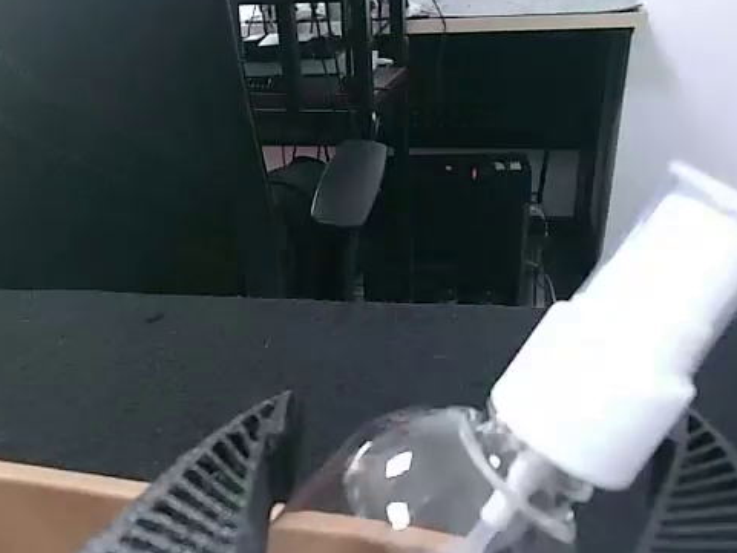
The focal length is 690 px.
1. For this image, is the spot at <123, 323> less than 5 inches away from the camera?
No
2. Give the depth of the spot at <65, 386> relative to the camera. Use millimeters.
303 millimeters or so.
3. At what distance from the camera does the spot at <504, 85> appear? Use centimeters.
Roughly 162.5 centimeters from the viewpoint.
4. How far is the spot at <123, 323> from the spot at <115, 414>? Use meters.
Close to 0.068 meters.
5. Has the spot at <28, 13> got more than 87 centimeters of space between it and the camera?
No
